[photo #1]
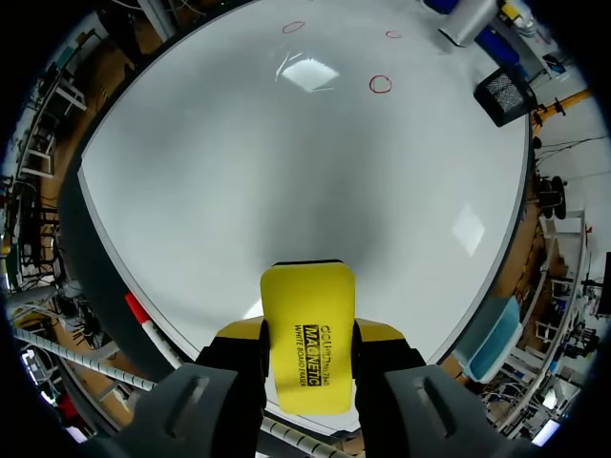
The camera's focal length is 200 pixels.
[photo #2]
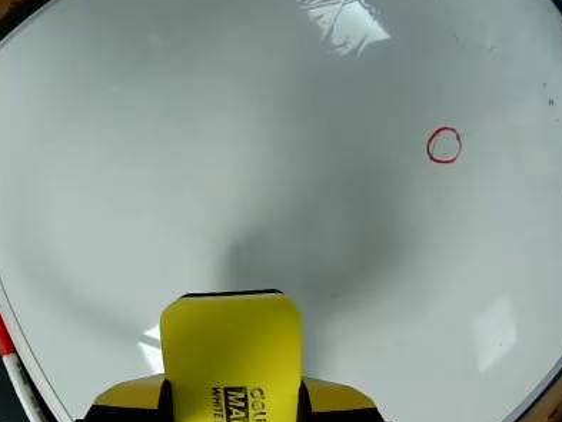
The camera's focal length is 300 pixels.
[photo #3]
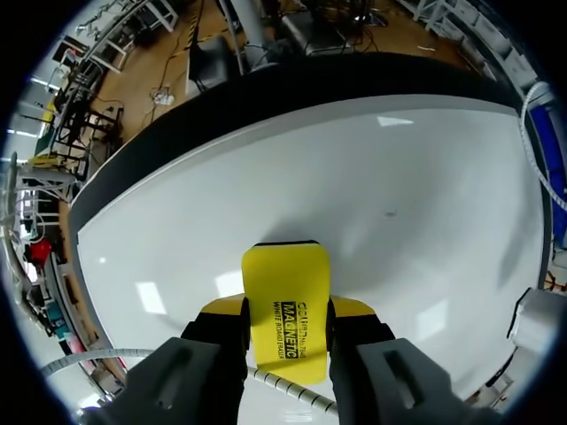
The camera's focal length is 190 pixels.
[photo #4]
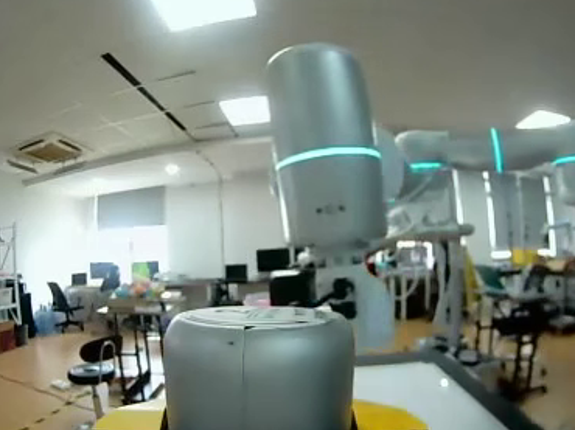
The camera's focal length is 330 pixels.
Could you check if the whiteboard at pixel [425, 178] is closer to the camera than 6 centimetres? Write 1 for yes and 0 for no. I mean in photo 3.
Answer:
0
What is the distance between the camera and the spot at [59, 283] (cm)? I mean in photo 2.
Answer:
~16.1 centimetres
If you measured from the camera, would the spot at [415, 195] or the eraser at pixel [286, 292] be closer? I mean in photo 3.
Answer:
the eraser at pixel [286, 292]
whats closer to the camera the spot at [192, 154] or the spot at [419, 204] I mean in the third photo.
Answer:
the spot at [419, 204]
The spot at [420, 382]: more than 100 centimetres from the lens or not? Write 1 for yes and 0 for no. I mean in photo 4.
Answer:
0
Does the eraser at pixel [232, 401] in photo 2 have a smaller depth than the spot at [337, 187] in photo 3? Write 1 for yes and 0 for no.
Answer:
1
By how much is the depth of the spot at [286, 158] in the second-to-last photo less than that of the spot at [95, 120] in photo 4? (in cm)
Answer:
287.7 centimetres
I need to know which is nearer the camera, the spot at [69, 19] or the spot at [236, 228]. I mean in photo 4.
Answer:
the spot at [69, 19]
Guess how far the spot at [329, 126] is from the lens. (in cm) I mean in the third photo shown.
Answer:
~12.5 centimetres
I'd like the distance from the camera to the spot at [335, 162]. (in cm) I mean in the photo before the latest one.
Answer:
~12.5 centimetres
